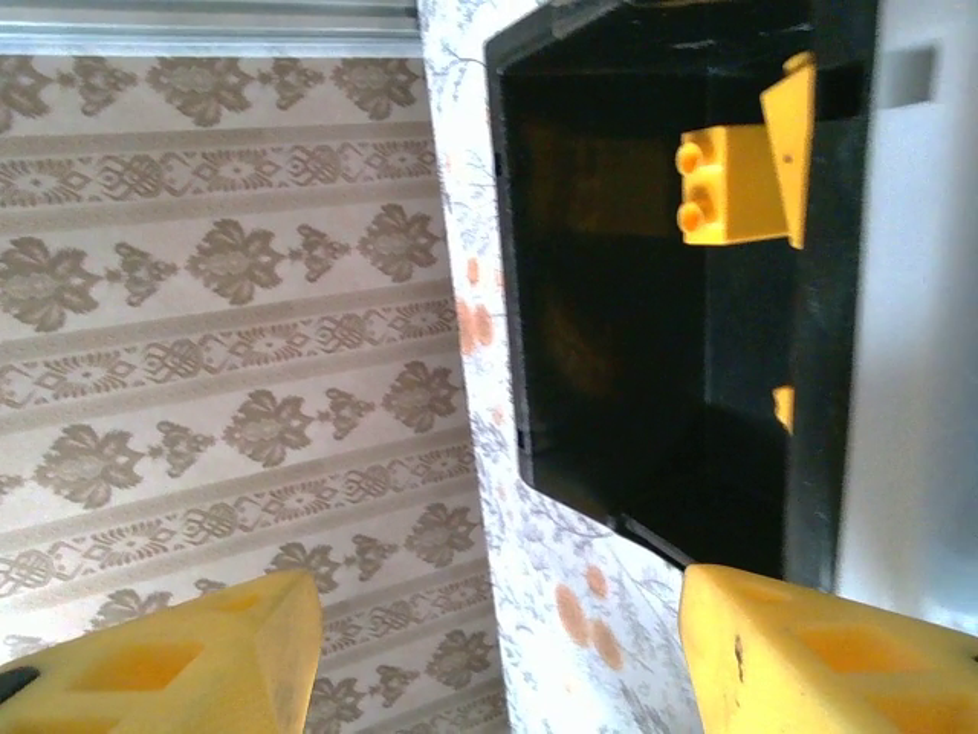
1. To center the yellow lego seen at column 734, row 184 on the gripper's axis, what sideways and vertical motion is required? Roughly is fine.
Right by 0.06m; up by 0.05m
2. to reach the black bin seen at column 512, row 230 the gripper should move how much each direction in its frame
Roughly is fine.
Right by 0.01m; up by 0.03m; forward by 0.11m
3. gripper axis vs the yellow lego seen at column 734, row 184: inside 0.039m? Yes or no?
No
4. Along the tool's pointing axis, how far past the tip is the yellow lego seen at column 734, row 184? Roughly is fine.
Approximately 0.10m
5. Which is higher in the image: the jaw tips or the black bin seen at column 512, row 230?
The black bin seen at column 512, row 230
